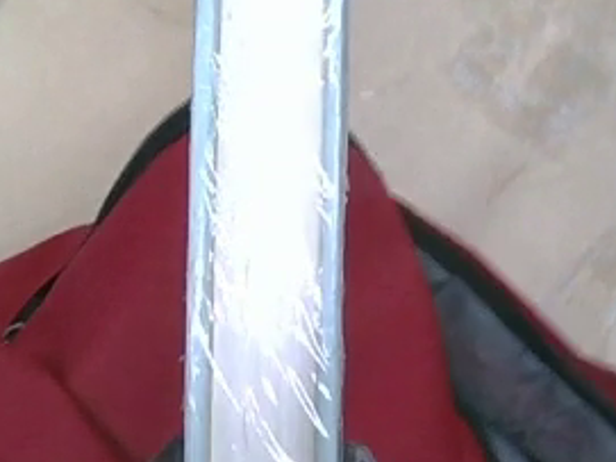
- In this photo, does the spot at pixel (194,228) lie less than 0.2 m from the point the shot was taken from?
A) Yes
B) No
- A
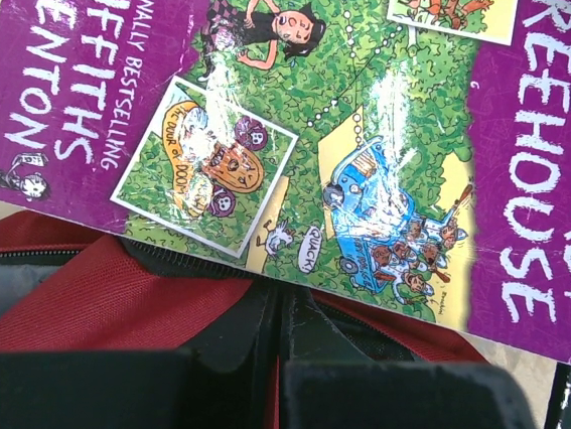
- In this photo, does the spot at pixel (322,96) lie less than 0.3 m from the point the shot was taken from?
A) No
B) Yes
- B
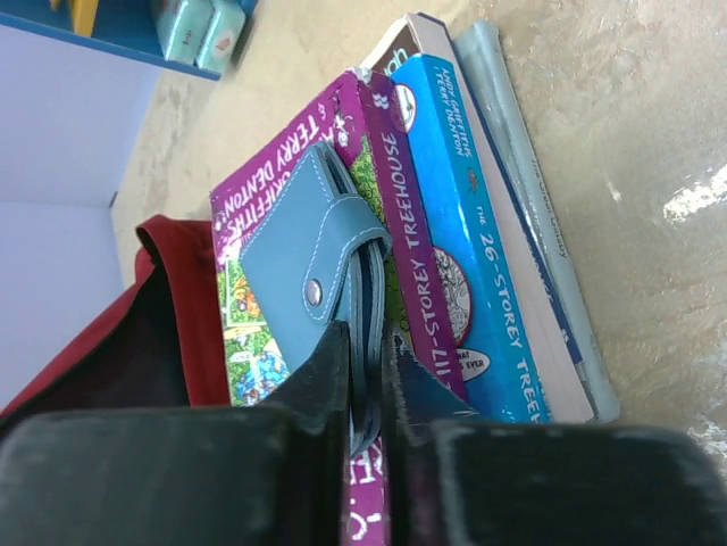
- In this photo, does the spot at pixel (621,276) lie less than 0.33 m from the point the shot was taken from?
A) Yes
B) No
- A
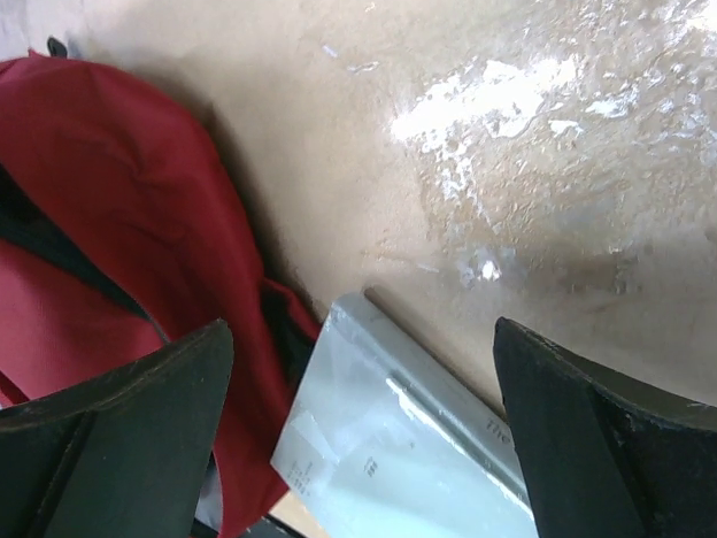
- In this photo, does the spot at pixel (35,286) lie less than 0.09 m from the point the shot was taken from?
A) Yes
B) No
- B
